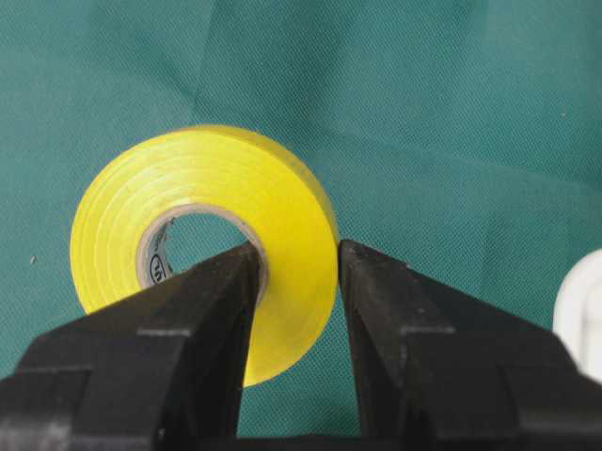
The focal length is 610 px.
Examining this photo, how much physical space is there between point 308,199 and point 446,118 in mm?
163

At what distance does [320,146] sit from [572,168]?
4.80 inches

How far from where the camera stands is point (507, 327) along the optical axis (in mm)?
88

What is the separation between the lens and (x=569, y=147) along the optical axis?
0.289m

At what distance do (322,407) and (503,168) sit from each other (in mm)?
136

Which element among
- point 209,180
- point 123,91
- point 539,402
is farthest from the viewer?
point 123,91

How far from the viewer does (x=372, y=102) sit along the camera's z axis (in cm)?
27.3

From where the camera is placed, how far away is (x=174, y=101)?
0.256 m

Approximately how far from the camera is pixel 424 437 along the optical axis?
0.257 ft

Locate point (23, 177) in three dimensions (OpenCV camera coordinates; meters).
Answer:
(-0.107, -0.023, 0.240)

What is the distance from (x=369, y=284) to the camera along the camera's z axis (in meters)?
0.112

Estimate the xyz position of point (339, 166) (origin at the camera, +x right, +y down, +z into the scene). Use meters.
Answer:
(0.018, -0.030, 0.266)

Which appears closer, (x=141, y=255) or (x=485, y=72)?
(x=141, y=255)

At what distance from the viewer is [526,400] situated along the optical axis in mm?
78

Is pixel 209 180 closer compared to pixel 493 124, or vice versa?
pixel 209 180

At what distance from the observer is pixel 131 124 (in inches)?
9.86

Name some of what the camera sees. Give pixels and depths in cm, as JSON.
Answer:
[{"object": "yellow tape", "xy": [202, 234], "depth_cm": 24.9}]

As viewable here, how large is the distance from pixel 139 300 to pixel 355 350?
0.049 m
